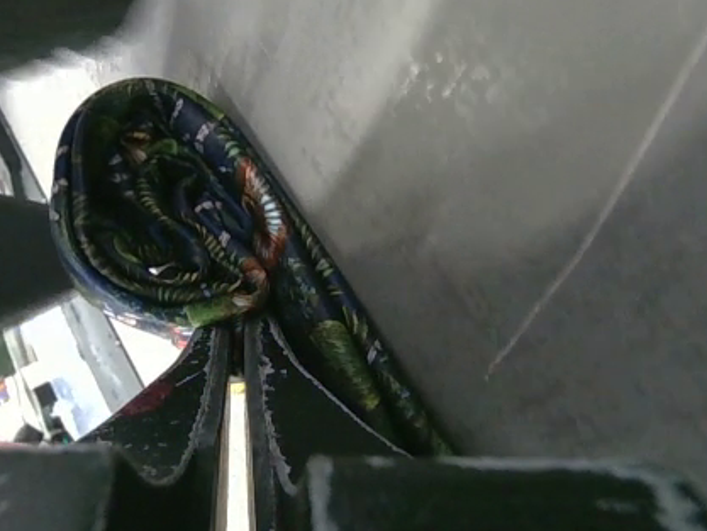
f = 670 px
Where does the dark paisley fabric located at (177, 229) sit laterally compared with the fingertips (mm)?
left: 13 millimetres
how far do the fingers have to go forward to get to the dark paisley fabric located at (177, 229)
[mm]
~7 millimetres
